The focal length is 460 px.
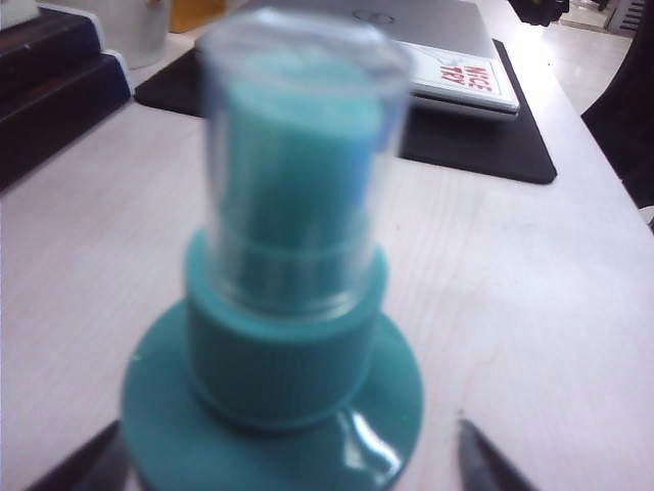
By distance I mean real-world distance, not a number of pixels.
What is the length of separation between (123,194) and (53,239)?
3.9 cm

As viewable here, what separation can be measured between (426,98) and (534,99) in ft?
0.432

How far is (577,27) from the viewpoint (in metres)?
3.868

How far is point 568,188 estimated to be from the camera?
0.915ft

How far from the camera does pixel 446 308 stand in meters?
0.187

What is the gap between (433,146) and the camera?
11.41 inches

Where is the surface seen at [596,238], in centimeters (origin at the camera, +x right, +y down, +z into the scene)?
(13.5, -0.4, 24.1)

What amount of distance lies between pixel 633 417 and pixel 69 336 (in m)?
0.192

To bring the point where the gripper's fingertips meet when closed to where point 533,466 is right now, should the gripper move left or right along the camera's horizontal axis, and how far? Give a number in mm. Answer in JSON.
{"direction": "right", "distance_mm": 69}

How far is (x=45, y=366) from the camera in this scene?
0.144 m

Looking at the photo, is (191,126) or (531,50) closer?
(191,126)

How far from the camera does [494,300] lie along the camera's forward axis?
195mm

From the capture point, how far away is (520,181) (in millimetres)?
278

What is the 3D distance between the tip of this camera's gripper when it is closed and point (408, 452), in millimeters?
55

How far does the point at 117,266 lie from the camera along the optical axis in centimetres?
18.1

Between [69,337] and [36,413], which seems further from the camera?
[69,337]

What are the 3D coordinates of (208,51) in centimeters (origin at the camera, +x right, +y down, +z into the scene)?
(-8.6, -13.3, 31.7)

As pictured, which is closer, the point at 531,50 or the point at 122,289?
the point at 122,289

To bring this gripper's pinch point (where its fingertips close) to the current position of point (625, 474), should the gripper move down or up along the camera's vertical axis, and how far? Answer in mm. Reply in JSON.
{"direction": "down", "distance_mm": 32}

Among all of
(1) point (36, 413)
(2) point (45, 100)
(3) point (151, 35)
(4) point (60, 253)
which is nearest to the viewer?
(1) point (36, 413)

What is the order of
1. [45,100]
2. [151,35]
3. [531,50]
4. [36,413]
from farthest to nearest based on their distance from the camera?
1. [531,50]
2. [151,35]
3. [45,100]
4. [36,413]

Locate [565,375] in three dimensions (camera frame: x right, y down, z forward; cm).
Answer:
(8.3, 4.7, 16.9)

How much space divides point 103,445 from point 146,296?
3.65 inches

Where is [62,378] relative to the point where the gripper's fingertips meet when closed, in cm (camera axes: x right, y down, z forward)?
(-7.4, 0.2, 4.7)

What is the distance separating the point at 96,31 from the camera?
0.263 m

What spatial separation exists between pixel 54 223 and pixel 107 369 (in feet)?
0.271
